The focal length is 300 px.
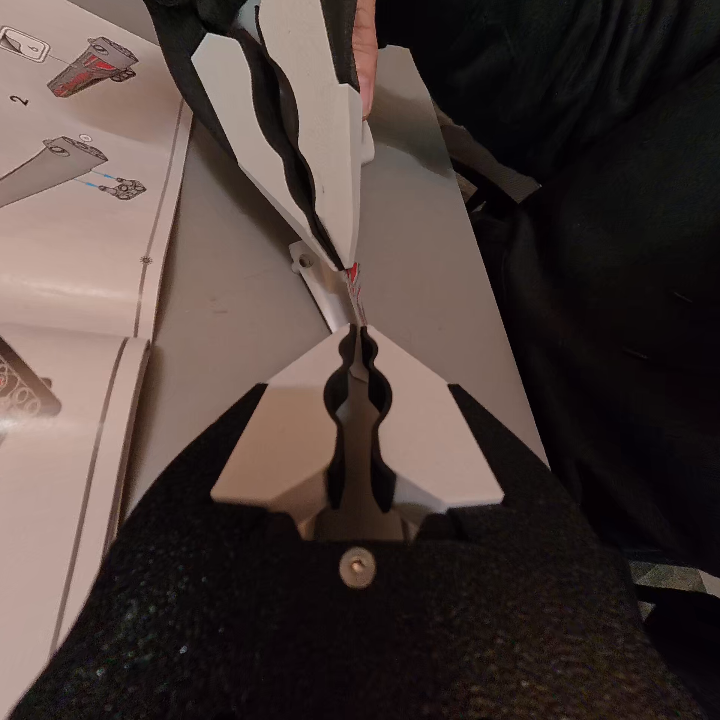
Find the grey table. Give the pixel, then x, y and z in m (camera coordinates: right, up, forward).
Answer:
[241,272], at (-0.062, 0.045, 0.158)

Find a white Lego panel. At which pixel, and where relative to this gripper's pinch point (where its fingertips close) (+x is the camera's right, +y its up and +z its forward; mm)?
(308, 269), offset (-29, 37, 17)

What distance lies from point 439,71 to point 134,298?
267 mm

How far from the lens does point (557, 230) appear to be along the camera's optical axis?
257 mm

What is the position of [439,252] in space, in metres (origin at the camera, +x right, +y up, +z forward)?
(0.067, 0.090, 0.252)

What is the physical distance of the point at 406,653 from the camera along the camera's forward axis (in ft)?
0.14

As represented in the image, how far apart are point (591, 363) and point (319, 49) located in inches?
9.62

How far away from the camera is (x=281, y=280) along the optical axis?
0.17 meters

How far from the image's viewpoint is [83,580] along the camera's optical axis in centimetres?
8.8

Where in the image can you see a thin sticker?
(355, 290)

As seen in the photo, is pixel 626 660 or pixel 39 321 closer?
pixel 626 660

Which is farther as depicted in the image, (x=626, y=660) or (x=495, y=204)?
(x=495, y=204)

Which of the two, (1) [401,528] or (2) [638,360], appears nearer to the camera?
(1) [401,528]

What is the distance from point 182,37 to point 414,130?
246mm

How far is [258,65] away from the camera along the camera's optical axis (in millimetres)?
119

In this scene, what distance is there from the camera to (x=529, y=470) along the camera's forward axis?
71 mm

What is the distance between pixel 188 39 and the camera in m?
0.12

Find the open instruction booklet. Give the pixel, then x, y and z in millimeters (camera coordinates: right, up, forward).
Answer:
(78, 195), at (-117, 68, 125)

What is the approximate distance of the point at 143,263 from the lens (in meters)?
0.12

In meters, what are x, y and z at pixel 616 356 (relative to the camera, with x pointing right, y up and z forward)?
(0.182, 0.003, 0.215)

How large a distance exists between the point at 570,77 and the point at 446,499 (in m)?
0.33
